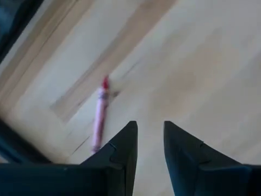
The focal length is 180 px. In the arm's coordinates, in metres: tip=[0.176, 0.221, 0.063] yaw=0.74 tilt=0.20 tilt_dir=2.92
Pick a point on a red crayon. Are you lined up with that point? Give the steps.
Red crayon: pixel (99, 111)
Where the gripper would land: (154, 104)
Error right in the image ≈ -0.058 m
Error up in the image ≈ -0.008 m
Image right, in the arm's axes = (cos(yaw), sin(yaw)) = (cos(0.74), sin(0.74)) = (0.738, 0.674)
Image up, in the arm's axes = (-sin(yaw), cos(yaw)) = (-0.674, 0.738)
Move = error right × image right + error up × image up = -0.058 × (0.738, 0.674) + (-0.008) × (-0.674, 0.738) = (-0.037, -0.045) m
Goal = tip + move = (0.176, 0.221) + (-0.037, -0.045) = (0.139, 0.176) m
Distance to move = √((-0.037)² + (-0.045)²) = 0.058 m
Lined up (within 0.02 m)? 0.058 ≥ 0.02, so no
